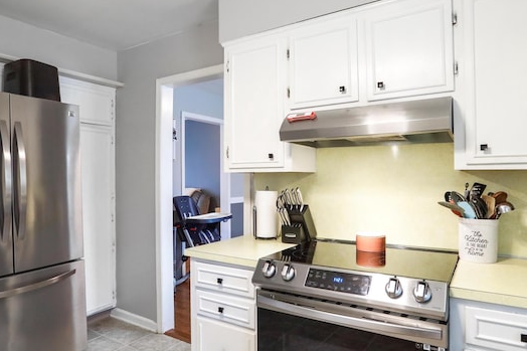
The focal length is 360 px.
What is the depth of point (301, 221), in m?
2.152
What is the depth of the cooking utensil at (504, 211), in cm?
162.5
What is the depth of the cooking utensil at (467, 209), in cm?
167.6
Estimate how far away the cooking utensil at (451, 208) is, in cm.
167.3
